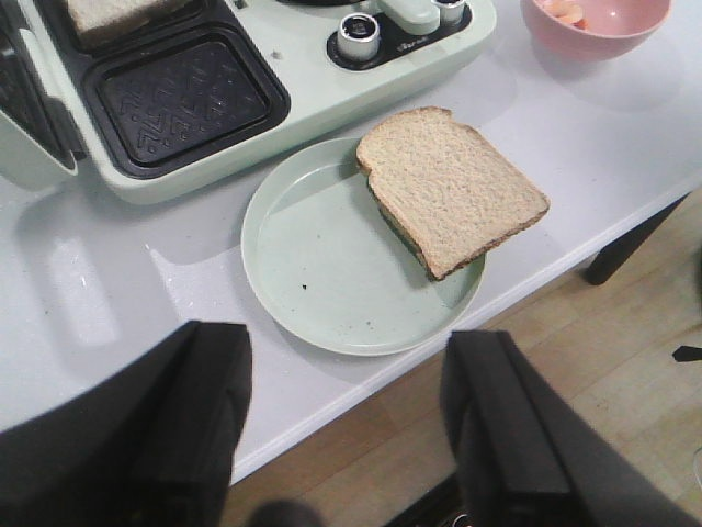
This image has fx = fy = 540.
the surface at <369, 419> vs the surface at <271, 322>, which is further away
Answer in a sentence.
Measured from the camera, the farther of the surface at <369, 419> and the surface at <271, 322> is the surface at <369, 419>.
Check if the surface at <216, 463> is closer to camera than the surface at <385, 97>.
Yes.
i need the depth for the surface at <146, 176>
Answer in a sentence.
The surface at <146, 176> has a depth from the camera of 38 cm.
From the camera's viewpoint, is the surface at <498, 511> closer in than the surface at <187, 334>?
Yes.
